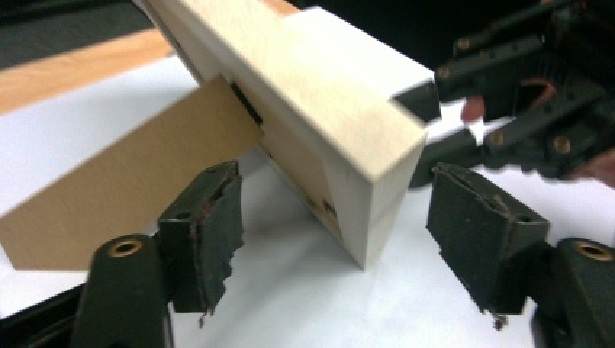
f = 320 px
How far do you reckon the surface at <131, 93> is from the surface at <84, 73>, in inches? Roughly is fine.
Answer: I get 3 in.
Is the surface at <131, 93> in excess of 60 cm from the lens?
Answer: no
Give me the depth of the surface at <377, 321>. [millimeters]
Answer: I'd estimate 231 mm.
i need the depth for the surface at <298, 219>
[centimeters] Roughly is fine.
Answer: The surface at <298, 219> sits about 27 cm away.
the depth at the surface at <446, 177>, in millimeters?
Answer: It's roughly 89 mm from the lens.
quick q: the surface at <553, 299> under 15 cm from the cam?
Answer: yes
